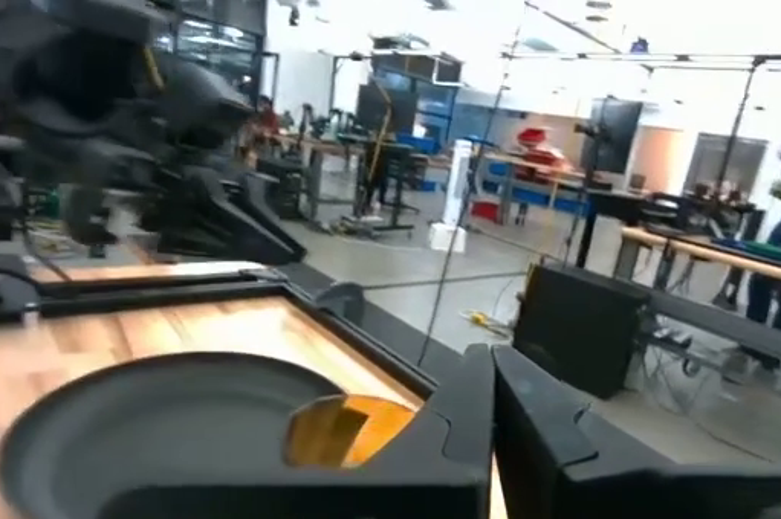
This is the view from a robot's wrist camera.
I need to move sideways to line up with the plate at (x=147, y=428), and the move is 26.7 cm to the left.
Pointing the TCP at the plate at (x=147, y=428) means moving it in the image down.
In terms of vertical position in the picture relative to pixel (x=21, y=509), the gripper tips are further up.
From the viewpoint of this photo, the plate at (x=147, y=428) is 41.8 cm away.
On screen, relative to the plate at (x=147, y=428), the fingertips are higher.
